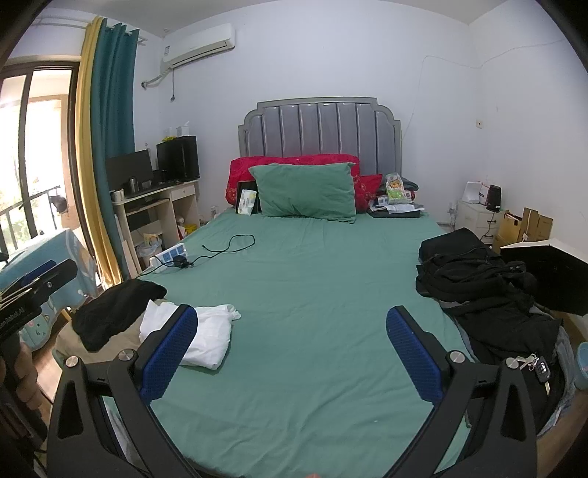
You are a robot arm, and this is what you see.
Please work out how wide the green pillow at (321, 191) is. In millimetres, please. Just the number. 319
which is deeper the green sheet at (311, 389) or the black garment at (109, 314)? black garment
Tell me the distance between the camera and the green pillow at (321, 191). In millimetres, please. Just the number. 1319
